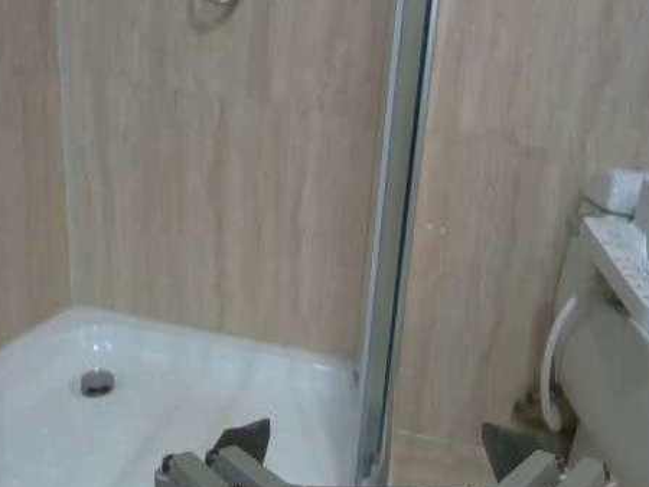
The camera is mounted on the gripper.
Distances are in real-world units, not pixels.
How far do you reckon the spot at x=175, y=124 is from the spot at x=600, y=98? Close to 99.2cm.
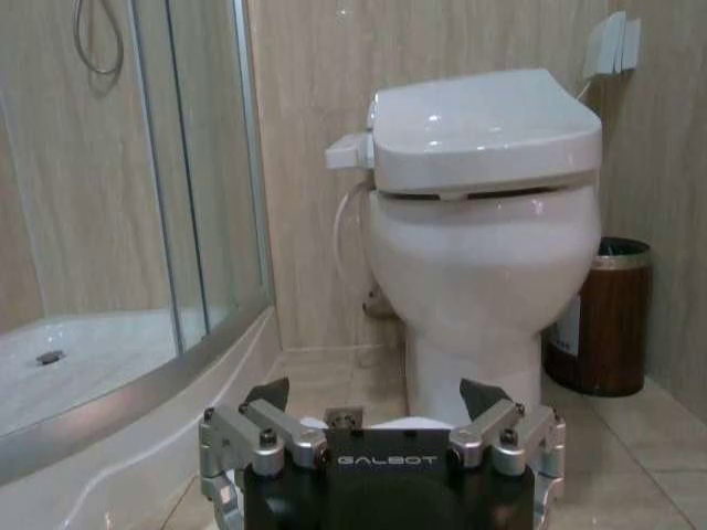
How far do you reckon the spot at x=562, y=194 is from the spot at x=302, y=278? Close to 90.9cm.
